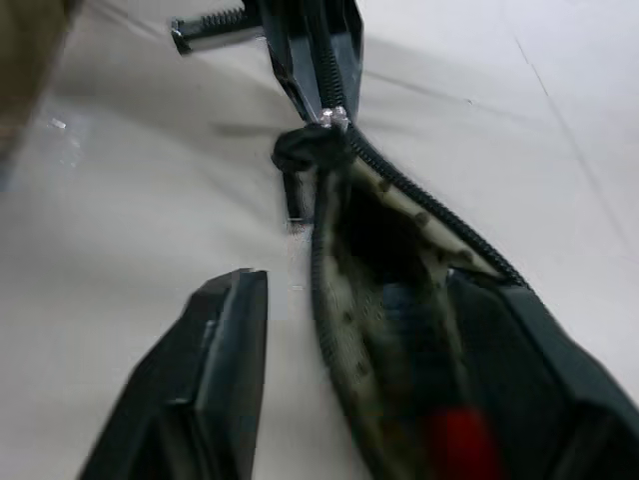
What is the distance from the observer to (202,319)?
6.8 cm

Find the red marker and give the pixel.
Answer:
[459,439]

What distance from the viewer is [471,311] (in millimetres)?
88

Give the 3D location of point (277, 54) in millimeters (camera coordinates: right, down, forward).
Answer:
(-13, -66, 142)

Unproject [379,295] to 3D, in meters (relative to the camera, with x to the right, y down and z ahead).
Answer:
(0.029, 0.025, 0.170)

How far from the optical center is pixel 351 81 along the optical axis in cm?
14.0

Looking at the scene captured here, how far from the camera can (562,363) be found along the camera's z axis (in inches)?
2.43

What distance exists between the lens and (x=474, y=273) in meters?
0.097

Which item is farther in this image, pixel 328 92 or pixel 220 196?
pixel 220 196

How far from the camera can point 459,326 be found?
9.5 centimetres

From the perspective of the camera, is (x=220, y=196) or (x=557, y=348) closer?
(x=557, y=348)

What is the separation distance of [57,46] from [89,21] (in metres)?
0.035

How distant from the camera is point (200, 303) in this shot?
0.237 ft

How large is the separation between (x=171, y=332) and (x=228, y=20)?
0.162 metres

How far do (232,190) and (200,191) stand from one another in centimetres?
1.7

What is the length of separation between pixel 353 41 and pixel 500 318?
0.398 feet

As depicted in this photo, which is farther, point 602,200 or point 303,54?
point 602,200

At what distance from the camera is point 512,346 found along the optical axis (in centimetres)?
7.0
